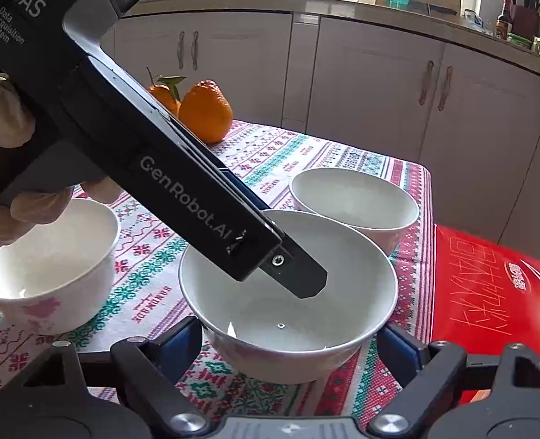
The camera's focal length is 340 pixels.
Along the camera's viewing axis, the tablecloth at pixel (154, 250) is 28 centimetres out.
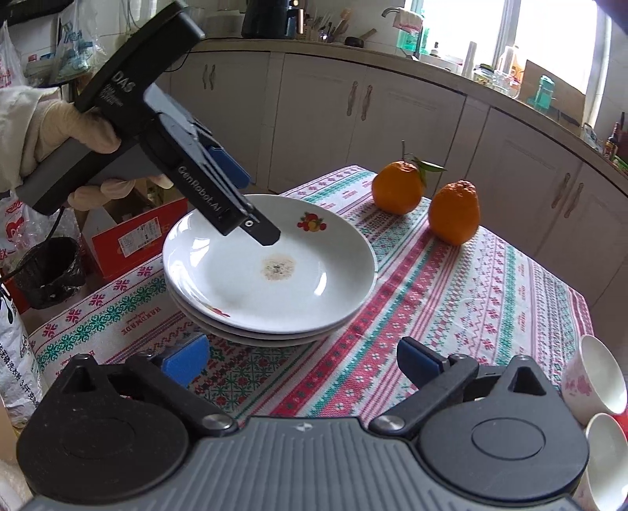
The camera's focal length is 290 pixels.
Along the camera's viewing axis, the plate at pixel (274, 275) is 26 centimetres out.
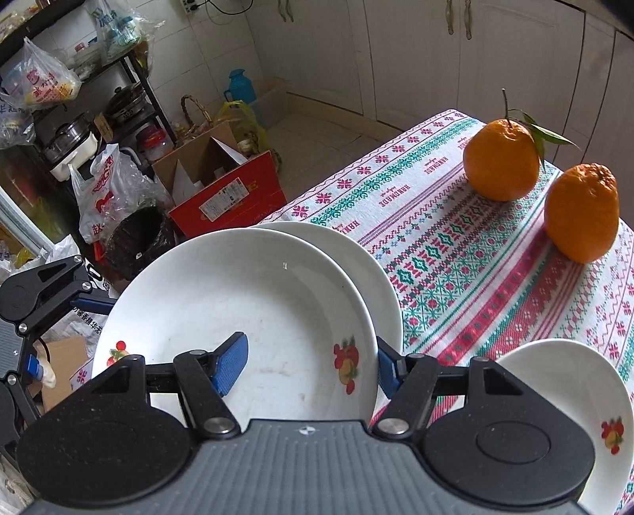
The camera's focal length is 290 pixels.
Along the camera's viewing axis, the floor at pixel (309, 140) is 134 centimetres out.
